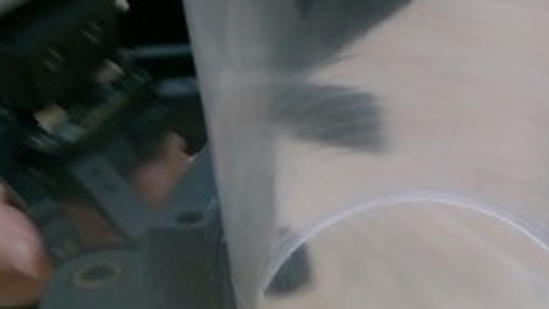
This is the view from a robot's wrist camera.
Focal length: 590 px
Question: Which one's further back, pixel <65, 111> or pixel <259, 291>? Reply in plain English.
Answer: Between pixel <259, 291> and pixel <65, 111>, the one that lies farther from the camera is pixel <65, 111>.

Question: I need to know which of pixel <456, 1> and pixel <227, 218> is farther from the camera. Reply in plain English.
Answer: In this photo, of pixel <456, 1> and pixel <227, 218>, the more distant one is pixel <227, 218>.

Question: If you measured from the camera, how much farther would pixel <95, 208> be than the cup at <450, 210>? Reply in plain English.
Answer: The distance from the camera to pixel <95, 208> exceeds that to the cup at <450, 210> by 15 centimetres.

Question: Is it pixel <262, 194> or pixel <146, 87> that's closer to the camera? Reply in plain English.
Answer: Out of pixel <262, 194> and pixel <146, 87>, closest to the camera is pixel <262, 194>.

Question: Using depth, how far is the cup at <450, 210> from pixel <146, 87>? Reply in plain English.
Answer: The segment joining the cup at <450, 210> and pixel <146, 87> has a length of 20 centimetres.

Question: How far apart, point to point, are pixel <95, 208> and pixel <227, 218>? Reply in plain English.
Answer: As the crow flies, pixel <95, 208> to pixel <227, 218> is 15 centimetres.

